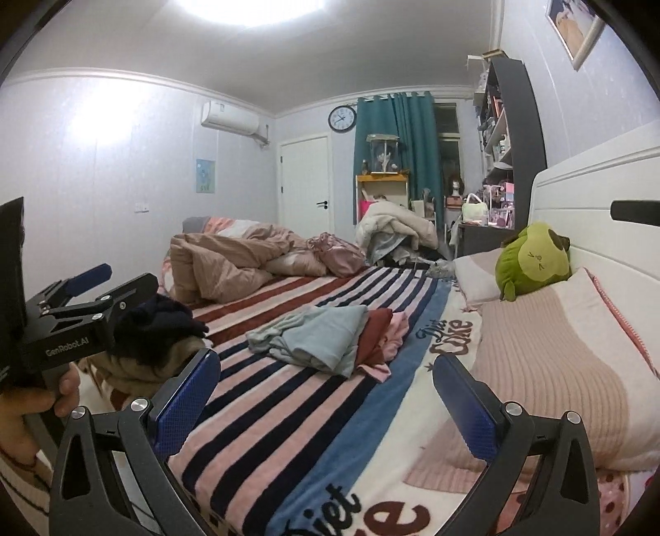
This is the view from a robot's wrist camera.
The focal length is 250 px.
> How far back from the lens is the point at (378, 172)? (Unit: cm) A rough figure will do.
roughly 281 centimeters
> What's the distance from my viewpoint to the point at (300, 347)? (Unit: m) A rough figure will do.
roughly 0.53 meters
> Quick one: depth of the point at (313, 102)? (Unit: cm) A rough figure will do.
roughly 307 centimeters
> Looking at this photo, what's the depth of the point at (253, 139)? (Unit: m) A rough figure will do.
roughly 3.17 meters
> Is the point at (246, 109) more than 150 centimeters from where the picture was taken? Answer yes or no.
yes
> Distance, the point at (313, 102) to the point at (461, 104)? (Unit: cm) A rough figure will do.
roughly 209 centimeters
